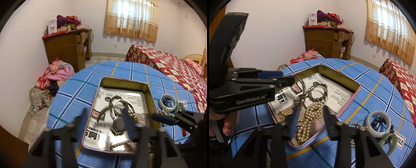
the surface at <105, 154> distance from viewpoint = 11.7cm
sensor-to-wristwatch at <118, 126> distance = 16.2cm
true distance the surface at <98, 45> to the wristwatch at <118, 126> = 222.7cm
the surface at <75, 54> camera depth = 100.8cm
camera range to the surface at <108, 84> = 25.5cm
